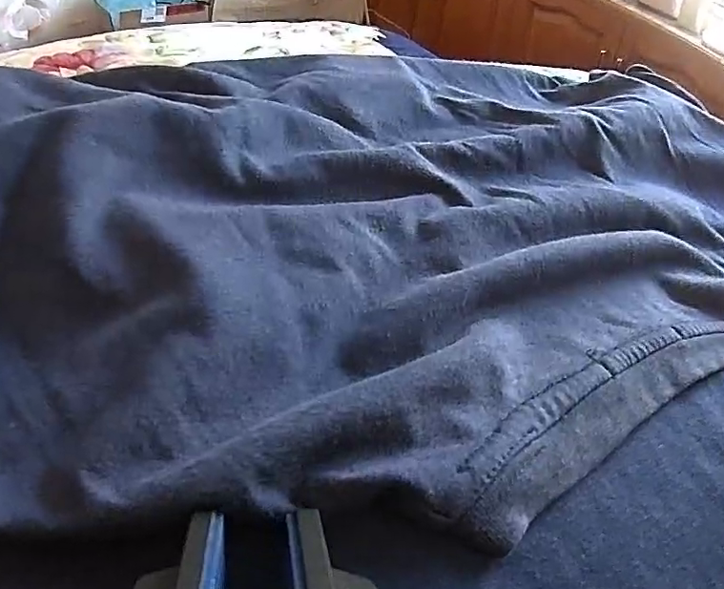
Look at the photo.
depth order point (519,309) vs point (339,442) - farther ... Point (519,309).
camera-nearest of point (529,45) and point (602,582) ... Point (602,582).
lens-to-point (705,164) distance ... 0.32 m.
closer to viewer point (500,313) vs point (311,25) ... Point (500,313).
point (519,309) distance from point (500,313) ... 0.01 m.
